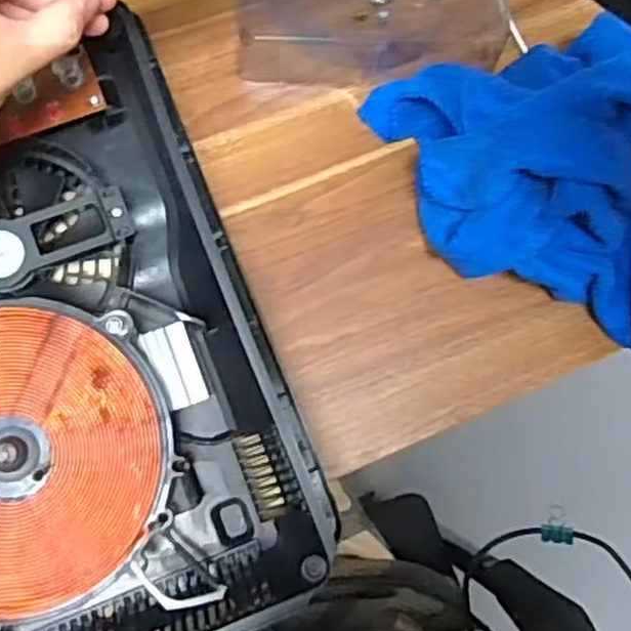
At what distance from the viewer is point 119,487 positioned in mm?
385

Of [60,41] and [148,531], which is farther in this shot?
[148,531]

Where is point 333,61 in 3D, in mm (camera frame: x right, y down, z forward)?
(11, -166, 489)

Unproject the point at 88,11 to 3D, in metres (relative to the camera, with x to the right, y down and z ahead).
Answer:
(-0.104, -0.139, 0.340)

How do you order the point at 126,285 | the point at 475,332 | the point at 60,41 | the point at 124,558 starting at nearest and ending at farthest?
the point at 60,41, the point at 124,558, the point at 126,285, the point at 475,332

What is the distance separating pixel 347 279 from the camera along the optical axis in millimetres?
450

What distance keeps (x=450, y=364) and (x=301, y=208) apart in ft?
0.434

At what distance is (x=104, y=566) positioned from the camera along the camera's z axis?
0.381 m

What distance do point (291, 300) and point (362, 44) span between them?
0.179m

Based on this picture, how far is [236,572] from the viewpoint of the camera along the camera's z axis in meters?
0.417

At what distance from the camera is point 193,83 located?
1.539 feet

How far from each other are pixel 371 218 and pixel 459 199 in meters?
0.055

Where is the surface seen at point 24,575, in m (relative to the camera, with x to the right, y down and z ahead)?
(-0.145, 0.129, 0.377)

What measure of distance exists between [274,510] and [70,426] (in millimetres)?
120

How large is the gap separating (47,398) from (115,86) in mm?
181

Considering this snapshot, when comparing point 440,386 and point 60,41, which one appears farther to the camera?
point 440,386

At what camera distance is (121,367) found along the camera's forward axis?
0.391 metres

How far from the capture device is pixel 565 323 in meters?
0.465

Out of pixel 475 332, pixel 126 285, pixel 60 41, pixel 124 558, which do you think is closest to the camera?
pixel 60 41

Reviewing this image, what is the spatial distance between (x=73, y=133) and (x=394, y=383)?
23.7 centimetres

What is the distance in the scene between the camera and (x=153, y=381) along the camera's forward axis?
39.4cm

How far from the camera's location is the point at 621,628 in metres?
0.597

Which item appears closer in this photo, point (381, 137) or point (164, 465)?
point (164, 465)
